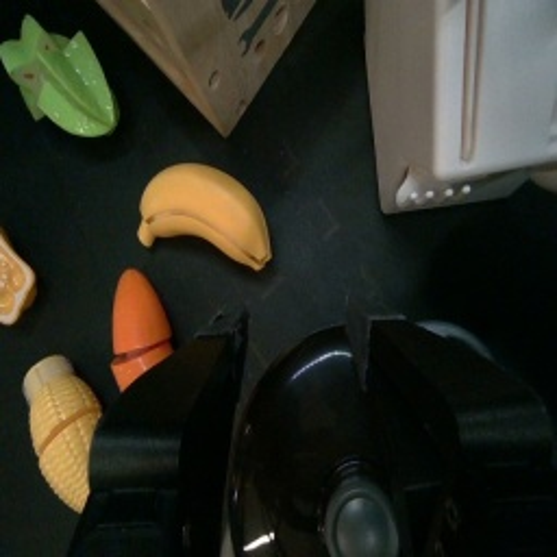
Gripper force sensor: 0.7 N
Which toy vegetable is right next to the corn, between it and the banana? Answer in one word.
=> Carrot
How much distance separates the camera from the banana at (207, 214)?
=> 19.6cm.
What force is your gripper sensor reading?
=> 0.7 N
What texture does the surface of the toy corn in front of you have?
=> It is covered in rows of small raised kernels.
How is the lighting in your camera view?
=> Rather dim, with some glare
